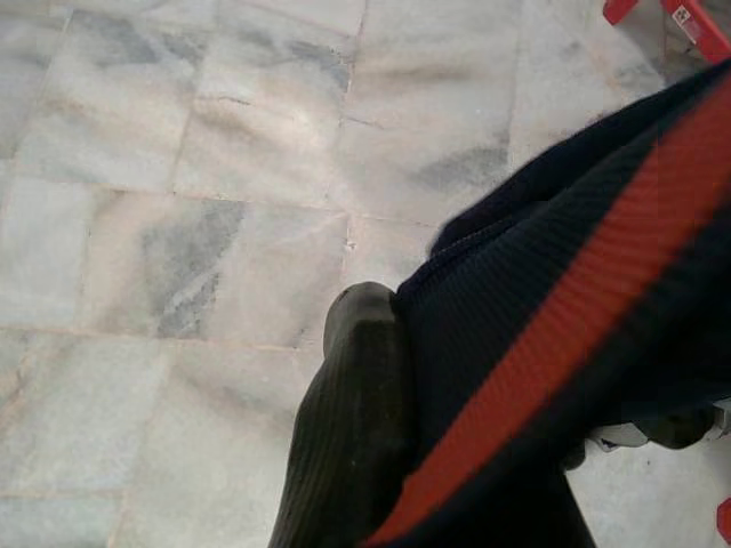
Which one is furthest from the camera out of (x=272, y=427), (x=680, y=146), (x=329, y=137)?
(x=329, y=137)

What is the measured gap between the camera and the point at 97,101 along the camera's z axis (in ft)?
2.70

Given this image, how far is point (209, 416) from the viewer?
703 millimetres

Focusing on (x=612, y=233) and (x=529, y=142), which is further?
(x=529, y=142)

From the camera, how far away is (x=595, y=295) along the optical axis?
0.06m

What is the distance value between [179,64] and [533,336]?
0.96 meters

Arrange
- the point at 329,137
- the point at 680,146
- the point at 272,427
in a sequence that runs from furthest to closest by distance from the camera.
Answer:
the point at 329,137, the point at 272,427, the point at 680,146

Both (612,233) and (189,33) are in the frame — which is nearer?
(612,233)

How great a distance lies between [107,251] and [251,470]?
0.42 meters

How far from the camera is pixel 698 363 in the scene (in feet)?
0.20

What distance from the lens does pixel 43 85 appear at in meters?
0.82

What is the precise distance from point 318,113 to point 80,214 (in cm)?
44.2

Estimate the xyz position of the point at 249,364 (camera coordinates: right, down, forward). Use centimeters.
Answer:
(-19.4, 14.3, 72.7)

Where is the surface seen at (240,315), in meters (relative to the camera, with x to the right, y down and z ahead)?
(-0.213, 0.068, 0.744)

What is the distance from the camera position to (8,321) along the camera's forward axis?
0.71 m

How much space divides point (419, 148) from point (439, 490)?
83.9 cm

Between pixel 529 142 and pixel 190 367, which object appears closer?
pixel 190 367

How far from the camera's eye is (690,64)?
38.06 inches

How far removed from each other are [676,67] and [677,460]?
776 millimetres

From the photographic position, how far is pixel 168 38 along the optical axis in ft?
2.84

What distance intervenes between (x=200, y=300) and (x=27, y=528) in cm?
38.7

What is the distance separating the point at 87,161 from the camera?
0.79 m

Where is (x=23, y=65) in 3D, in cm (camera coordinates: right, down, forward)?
(-63.3, -37.8, 83.1)
